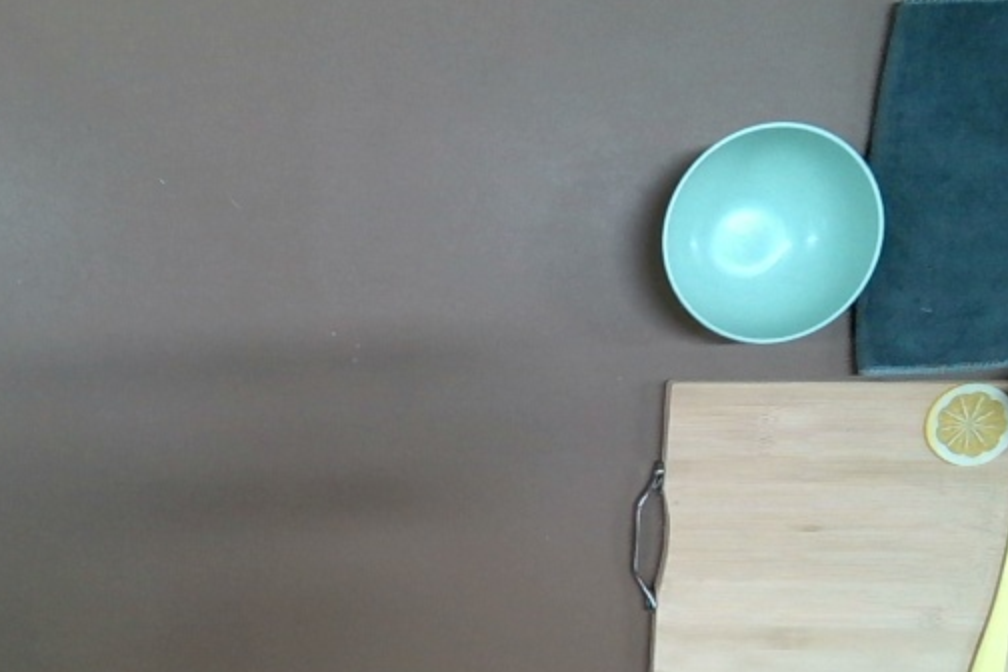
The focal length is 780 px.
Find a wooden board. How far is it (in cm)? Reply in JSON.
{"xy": [831, 563], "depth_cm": 56.1}
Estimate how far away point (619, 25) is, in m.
0.506
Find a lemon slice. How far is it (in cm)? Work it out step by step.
Location: (973, 421)
Endpoints: (971, 385), (971, 465)
Apparent size = 465 - 385 = 80 px
True size ≈ 5.6 cm
Depth = focal length * true size / apparent size = 780 * 5.6 / 80 = 54.6 cm
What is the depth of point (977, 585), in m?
0.556
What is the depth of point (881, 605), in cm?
56.5
